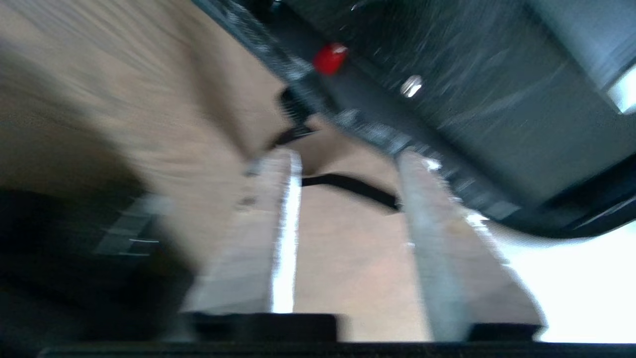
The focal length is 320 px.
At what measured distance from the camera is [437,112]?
187 millimetres

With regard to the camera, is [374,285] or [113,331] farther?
[374,285]

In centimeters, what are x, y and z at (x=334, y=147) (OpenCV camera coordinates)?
(1.6, -3.7, 37.0)

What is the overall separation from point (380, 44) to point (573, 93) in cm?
10.7

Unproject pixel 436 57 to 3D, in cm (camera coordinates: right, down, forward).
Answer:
(6.2, -6.5, 17.0)

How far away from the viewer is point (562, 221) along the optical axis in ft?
0.67

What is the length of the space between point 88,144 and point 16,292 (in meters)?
0.22

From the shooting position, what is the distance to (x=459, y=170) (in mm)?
196

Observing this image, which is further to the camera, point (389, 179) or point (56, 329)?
point (389, 179)

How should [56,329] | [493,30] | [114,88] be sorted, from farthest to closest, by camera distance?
1. [114,88]
2. [56,329]
3. [493,30]

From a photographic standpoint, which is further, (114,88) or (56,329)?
(114,88)

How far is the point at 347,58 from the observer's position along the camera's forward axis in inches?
6.86

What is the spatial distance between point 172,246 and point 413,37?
0.41 m

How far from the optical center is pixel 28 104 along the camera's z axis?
15.68 inches

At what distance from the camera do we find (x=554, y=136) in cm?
18.5

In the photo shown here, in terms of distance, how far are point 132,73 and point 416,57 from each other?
32.6 cm

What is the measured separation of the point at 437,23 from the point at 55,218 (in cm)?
41.9

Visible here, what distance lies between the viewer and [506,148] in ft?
0.64

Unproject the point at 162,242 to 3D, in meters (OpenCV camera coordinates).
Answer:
(-0.215, 0.085, 0.430)

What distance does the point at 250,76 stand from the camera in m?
0.34

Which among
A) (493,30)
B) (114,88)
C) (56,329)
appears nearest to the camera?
(493,30)

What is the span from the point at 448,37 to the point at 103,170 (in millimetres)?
471

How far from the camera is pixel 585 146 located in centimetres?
18.6
